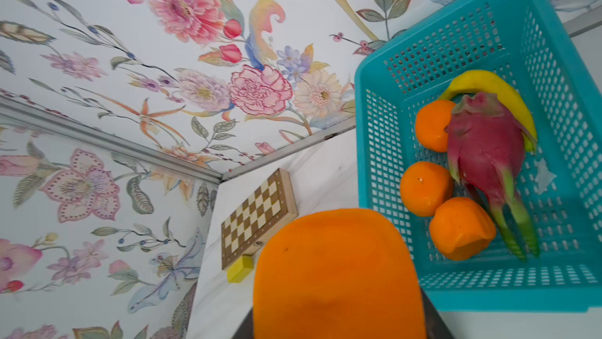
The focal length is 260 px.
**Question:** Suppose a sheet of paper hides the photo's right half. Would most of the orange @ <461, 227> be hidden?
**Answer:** yes

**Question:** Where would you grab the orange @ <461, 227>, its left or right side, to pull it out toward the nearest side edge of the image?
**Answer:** right

